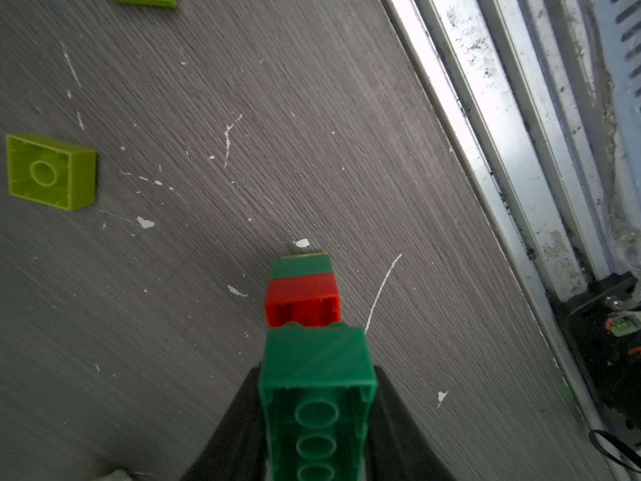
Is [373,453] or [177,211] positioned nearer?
[373,453]

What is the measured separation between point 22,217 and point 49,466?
0.228 meters

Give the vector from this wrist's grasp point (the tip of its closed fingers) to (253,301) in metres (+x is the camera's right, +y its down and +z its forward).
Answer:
(-0.047, -0.005, 0.105)

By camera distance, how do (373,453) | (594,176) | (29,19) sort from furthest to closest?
(594,176), (29,19), (373,453)

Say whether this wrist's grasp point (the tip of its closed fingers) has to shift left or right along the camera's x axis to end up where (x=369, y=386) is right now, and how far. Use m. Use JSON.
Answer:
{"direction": "right", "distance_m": 0.017}

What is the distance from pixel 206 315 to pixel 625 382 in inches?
13.39

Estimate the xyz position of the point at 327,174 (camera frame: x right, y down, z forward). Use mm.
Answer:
(4, -41, 176)

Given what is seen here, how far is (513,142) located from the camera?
0.583 ft

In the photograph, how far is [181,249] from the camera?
18.5 cm

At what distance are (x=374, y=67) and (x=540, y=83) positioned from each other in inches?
4.06

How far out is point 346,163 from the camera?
0.174m

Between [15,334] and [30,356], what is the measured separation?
0.066 ft

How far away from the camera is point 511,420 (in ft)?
0.875

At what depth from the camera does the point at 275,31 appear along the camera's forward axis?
0.147 metres

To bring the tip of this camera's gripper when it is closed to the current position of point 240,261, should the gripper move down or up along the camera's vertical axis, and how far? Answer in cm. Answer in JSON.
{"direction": "up", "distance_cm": 3.4}

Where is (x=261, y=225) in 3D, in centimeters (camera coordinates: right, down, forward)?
(-4.1, -1.0, 18.3)

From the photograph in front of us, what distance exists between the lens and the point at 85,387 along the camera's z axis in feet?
0.715

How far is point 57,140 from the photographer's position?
15.3cm

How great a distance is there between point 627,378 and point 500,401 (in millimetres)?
94

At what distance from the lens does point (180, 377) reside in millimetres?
221

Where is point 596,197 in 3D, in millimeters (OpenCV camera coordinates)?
(191, -29, 193)

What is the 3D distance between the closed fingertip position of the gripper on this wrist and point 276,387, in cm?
2.8

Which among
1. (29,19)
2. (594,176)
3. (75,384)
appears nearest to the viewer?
(29,19)

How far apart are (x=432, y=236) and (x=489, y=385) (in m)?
0.152

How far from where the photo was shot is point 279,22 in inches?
5.73

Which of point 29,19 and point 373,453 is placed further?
point 29,19

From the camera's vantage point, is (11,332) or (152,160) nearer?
(152,160)
